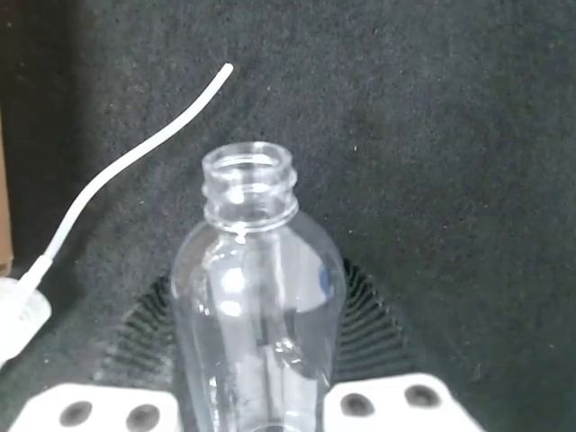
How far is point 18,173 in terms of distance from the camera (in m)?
0.147

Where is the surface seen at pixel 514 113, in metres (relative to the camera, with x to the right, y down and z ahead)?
(0.087, -0.036, 0.154)

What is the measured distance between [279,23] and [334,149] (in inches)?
1.95

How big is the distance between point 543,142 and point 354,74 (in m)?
0.076

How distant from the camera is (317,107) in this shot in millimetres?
151

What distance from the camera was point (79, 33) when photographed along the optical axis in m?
0.146

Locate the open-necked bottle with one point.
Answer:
(256,270)

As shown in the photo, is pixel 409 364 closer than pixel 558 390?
Yes

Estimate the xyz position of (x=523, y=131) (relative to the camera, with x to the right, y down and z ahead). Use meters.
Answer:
(0.091, -0.030, 0.155)

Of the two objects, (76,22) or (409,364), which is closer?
(409,364)

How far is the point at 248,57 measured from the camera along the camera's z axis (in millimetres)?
149

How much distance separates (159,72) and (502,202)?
0.136 meters

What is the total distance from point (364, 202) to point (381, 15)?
68 millimetres

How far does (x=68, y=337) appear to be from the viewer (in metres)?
0.152

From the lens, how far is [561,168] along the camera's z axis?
15.6cm

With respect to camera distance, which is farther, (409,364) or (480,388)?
(480,388)

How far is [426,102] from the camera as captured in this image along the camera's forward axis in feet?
0.501

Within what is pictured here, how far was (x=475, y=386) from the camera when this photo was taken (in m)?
0.160
